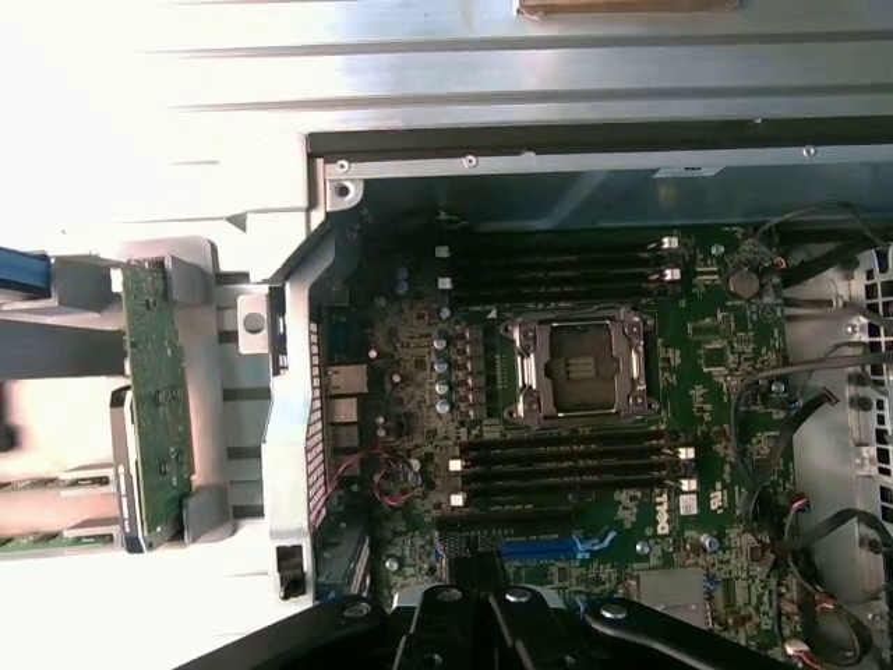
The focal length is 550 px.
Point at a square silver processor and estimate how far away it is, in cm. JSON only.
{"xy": [581, 359], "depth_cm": 36.2}
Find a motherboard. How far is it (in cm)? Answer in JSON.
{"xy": [532, 387], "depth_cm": 35.7}
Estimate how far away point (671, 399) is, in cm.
36.6
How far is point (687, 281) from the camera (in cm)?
36.9
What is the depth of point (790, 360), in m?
0.381
